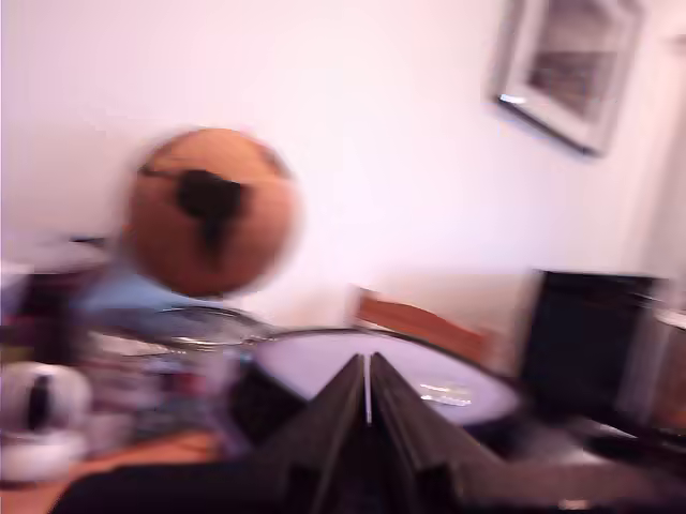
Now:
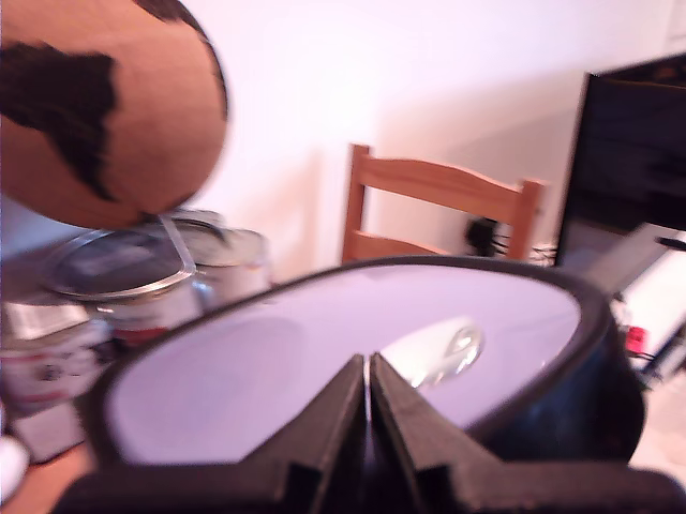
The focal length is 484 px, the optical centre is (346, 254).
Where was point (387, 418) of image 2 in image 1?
on the gripper
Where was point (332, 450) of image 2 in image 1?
on the gripper
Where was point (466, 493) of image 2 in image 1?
on the gripper
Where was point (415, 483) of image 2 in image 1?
on the gripper
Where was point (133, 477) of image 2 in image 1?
on the gripper
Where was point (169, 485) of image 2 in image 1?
on the gripper
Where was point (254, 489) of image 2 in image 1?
on the gripper
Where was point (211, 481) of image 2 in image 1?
on the gripper
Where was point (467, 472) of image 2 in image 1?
on the gripper
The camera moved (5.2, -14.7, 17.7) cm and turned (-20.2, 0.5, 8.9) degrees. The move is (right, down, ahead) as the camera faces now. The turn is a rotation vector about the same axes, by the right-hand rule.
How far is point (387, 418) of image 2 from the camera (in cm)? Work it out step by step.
Match in image 1: it moves with the camera, so can't triangulate
Depth: about 9.8 cm
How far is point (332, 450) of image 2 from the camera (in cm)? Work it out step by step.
Match in image 1: it moves with the camera, so can't triangulate
Depth: about 8.4 cm
